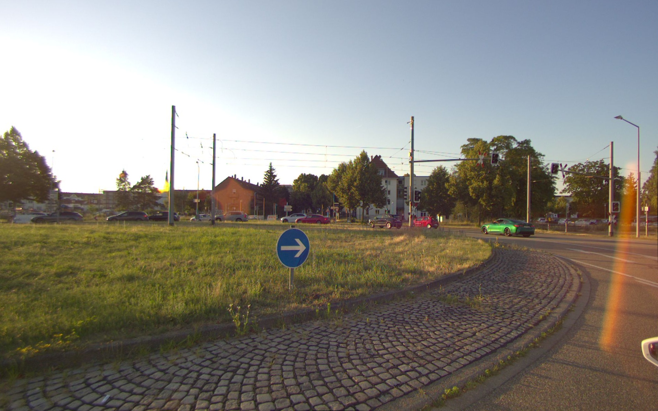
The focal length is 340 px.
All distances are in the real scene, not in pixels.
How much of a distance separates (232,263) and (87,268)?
2603 millimetres

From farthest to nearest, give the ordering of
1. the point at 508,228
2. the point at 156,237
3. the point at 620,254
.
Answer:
the point at 508,228 > the point at 620,254 > the point at 156,237

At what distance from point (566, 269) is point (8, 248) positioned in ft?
46.4

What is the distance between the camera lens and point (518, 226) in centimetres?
2545

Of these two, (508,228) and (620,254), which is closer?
(620,254)

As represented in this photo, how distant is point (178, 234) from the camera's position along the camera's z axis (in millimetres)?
13092

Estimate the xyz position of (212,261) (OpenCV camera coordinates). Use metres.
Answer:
(-2.52, 1.10, 7.17)

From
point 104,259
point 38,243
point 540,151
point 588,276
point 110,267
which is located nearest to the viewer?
point 110,267

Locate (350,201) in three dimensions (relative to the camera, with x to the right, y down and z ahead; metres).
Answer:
(3.39, -1.19, 61.18)

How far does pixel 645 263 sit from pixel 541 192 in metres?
52.7

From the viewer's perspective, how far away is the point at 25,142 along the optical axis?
58006 millimetres

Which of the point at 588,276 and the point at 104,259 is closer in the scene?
the point at 104,259

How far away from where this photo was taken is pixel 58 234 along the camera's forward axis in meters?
11.3

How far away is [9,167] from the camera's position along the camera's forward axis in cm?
5458

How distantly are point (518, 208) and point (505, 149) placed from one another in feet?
49.3

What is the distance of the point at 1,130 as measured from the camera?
2205 inches

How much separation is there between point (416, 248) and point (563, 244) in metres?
10.1

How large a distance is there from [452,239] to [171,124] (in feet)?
67.9

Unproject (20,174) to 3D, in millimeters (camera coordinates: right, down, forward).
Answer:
(-49478, -5182, 53734)

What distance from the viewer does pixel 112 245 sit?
9.42 metres

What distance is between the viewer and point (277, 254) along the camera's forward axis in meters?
5.11

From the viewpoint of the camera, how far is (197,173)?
61.2 metres

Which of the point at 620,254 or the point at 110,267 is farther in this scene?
the point at 620,254
